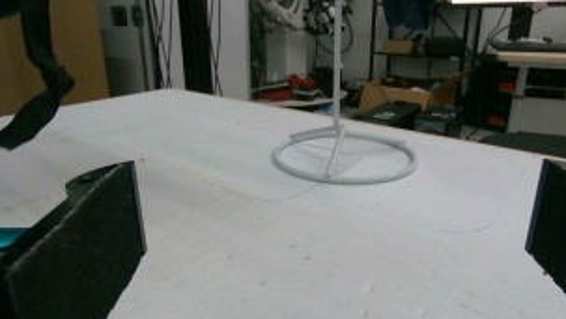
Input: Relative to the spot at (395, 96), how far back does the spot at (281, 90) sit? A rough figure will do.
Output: 0.4 m
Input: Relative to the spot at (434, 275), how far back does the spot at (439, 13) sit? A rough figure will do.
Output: 2.9 m
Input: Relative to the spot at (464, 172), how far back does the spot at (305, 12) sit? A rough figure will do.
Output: 2.7 m
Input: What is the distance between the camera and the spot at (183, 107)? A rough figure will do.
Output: 0.6 m
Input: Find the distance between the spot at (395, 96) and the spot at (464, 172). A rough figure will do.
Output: 2.4 m
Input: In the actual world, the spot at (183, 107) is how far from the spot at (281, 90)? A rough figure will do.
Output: 2.5 m
